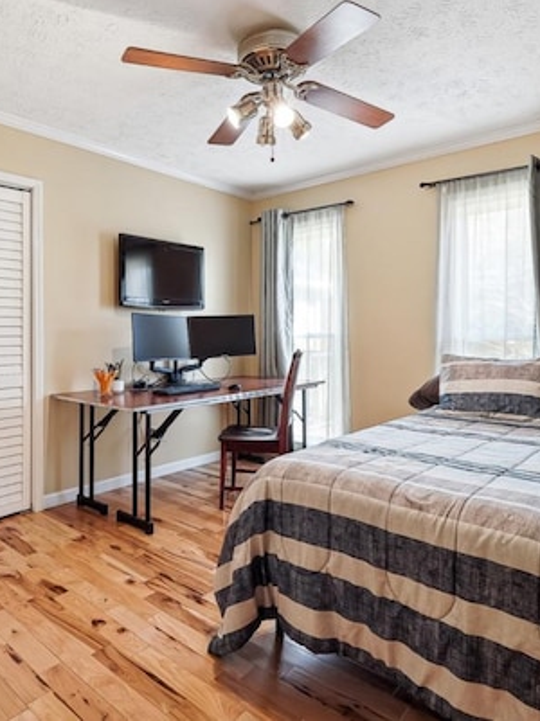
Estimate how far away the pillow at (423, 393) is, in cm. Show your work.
Edges: (408, 404), (439, 380)
Actual size: about 24.3 cm
Size in pixels = sqrt((439 - 408)^2 + (404 - 380)^2) = 39 px
Focal length: about 490 px
Distance from the camera = focal length * actual size / size in pixels = 490 * 24.3 / 39 = 305.3 cm
